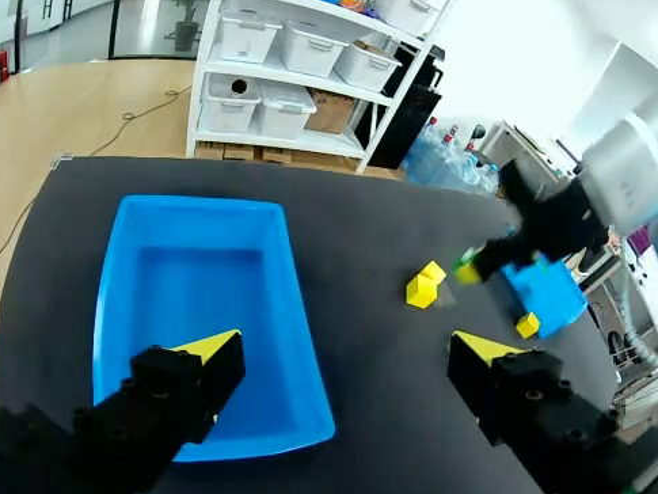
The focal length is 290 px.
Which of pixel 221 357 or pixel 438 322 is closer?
pixel 221 357

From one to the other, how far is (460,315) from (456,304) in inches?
0.73

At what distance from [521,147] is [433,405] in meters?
3.037

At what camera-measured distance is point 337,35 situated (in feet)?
4.083

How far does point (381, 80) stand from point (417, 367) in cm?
153.4

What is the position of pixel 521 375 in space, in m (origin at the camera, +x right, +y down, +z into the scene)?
(0.052, 0.036, 0.059)

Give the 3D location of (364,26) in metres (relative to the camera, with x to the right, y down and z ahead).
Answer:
(0.206, -1.412, 1.425)

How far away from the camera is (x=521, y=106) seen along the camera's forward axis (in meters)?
2.137

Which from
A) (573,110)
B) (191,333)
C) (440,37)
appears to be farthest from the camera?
(573,110)

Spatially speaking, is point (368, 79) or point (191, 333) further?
point (368, 79)

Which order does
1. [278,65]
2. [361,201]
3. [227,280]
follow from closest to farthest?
[227,280] → [361,201] → [278,65]

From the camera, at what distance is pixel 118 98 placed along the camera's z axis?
4.824ft

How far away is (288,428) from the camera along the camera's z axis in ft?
0.723

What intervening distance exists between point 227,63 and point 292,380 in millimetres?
1377

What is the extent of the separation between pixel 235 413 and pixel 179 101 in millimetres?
2146

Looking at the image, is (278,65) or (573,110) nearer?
(278,65)

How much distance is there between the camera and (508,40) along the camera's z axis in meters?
1.579

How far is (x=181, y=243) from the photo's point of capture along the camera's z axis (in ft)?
0.948

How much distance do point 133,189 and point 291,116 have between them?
1.292 m

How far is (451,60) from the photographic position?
173.3 cm

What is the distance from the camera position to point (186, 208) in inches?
9.98

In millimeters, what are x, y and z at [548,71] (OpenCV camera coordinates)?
(2176, -1733, 1799)

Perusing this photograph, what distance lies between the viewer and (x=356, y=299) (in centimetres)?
34.2
